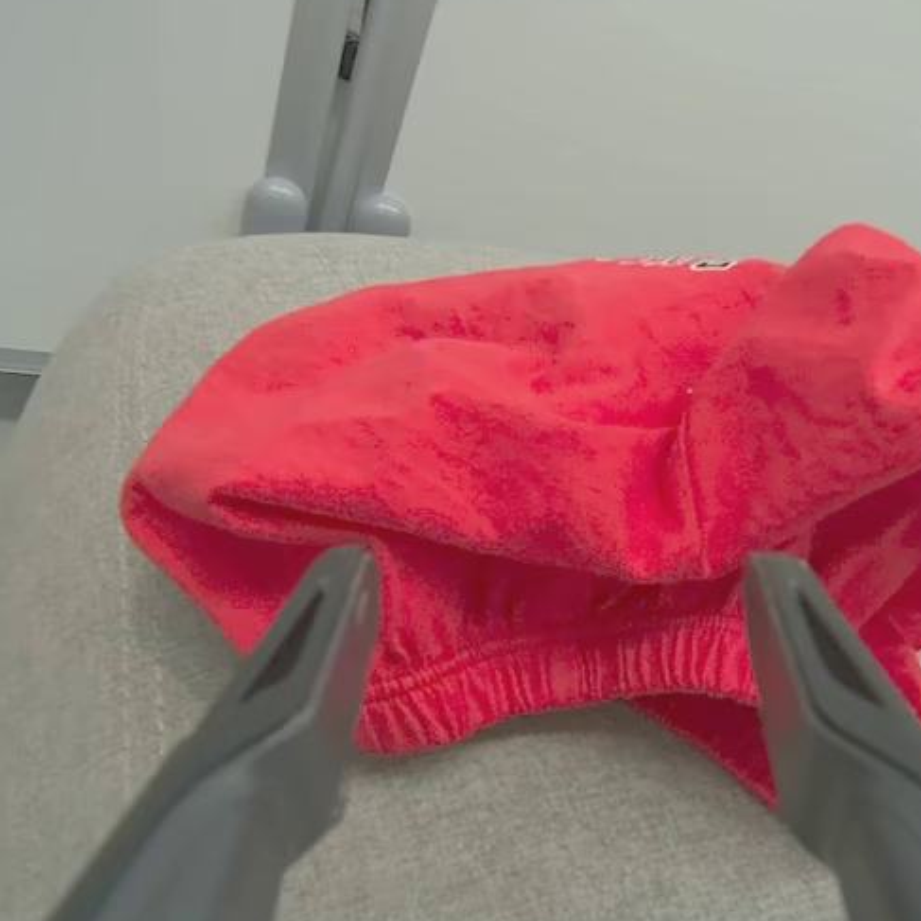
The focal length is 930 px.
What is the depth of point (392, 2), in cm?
55.8
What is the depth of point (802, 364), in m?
0.175
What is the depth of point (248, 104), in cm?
57.2
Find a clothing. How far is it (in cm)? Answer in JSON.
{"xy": [572, 430], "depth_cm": 17.8}
